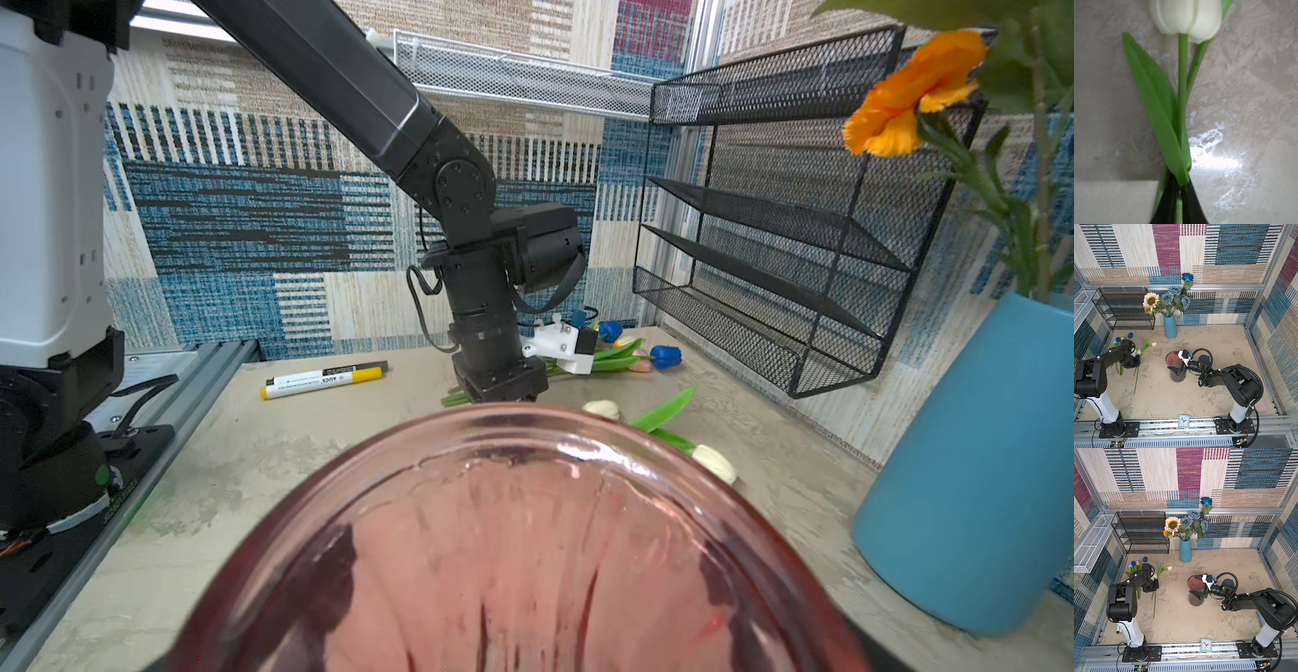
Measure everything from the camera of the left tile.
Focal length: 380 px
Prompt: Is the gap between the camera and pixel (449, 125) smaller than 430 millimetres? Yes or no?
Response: Yes.

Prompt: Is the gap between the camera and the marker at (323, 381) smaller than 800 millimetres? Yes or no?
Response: Yes.

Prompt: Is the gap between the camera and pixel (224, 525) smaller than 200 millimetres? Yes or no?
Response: No.

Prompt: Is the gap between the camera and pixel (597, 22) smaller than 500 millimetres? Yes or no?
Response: No.

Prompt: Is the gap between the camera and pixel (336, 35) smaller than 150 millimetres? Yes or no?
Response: No.

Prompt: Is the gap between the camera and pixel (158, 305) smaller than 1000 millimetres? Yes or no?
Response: Yes.

